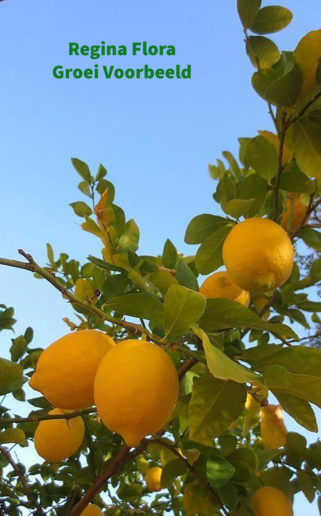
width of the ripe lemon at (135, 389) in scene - 6.8cm
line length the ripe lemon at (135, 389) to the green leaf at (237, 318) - 11.8cm
